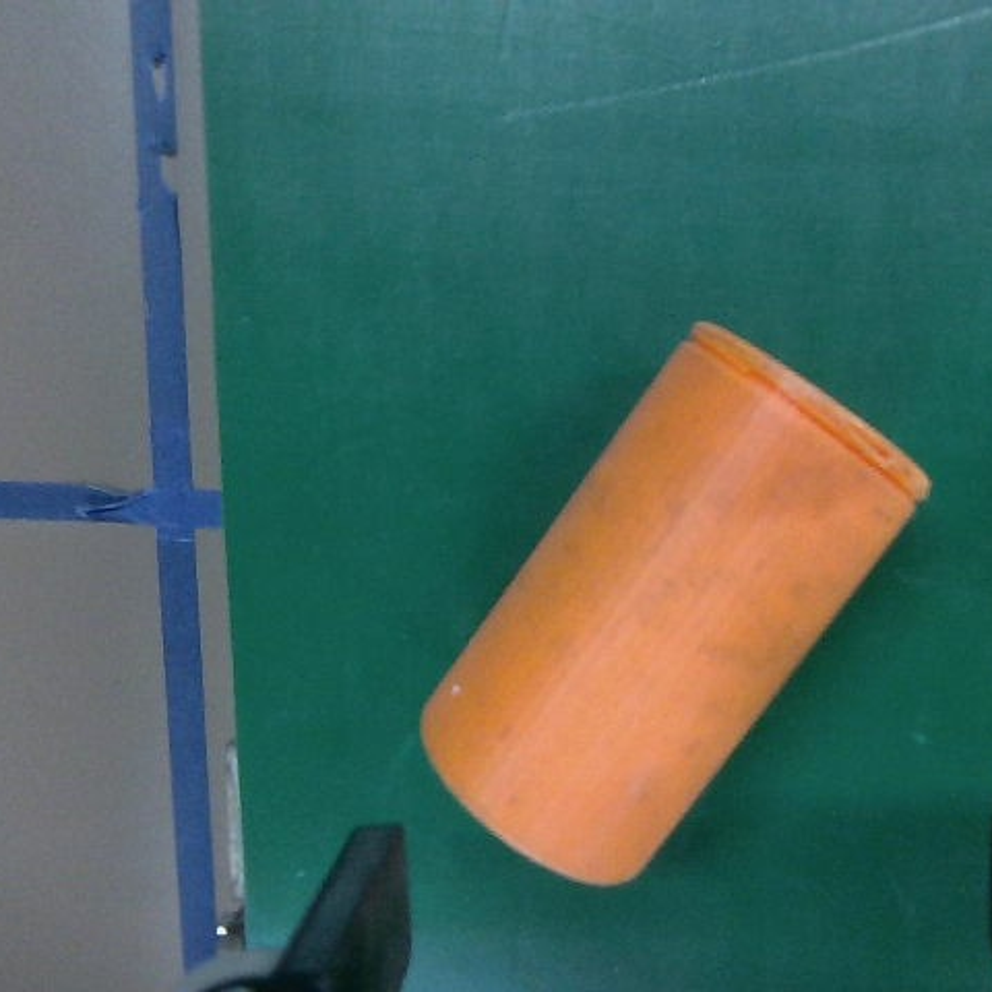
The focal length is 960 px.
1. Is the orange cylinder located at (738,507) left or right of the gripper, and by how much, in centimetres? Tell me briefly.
Best guess: 0.5 centimetres to the right.
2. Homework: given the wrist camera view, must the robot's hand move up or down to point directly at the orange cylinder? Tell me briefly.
Up.
